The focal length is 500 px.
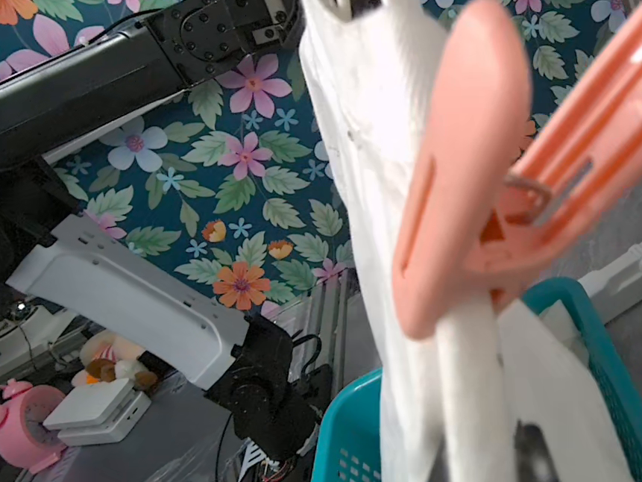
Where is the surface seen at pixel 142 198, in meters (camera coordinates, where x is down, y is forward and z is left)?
(-0.070, 0.919, 0.263)

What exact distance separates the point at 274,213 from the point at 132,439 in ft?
1.246

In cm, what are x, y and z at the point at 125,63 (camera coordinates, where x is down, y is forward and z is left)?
(-13.6, 45.5, 14.8)

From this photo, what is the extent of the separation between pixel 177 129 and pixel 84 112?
1.264 feet

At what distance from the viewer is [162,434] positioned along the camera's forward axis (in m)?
0.898

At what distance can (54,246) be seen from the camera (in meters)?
0.546

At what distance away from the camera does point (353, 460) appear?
0.492 m

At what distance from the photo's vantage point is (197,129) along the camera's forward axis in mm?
856

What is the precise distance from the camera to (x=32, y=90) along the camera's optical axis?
0.476 meters

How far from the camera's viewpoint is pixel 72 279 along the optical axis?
55.9cm

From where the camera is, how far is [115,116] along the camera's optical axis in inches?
19.03

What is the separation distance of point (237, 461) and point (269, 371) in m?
0.188

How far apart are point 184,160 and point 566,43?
0.636 metres

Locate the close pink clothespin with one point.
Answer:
[469, 166]

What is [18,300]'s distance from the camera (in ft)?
1.932
